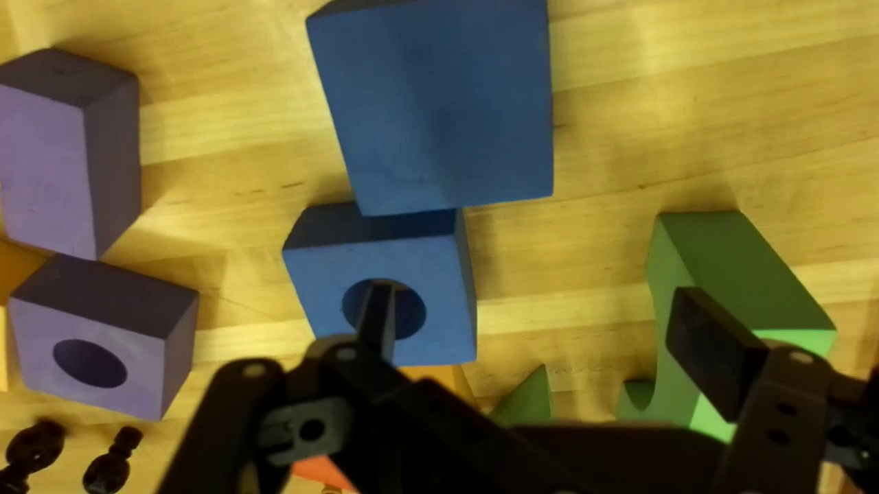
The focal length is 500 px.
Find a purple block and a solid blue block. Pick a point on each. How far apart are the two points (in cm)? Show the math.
Purple block: at (69, 97), depth ≈ 18.2 cm
Solid blue block: at (435, 64), depth ≈ 16.3 cm
Gap across the image ≈ 13.3 cm
Depth gap = 18.2 − 16.3 = 1.9 cm
Straight-line distance = √(gap across the image² + depth gap²) = √(13.3² + 1.9²) = 13.4 cm
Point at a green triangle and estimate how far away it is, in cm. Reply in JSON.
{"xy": [523, 409], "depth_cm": 28.0}
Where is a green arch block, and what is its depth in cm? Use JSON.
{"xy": [712, 254], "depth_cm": 19.5}
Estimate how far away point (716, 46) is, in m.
0.185
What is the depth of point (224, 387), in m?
0.099
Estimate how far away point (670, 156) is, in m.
0.211
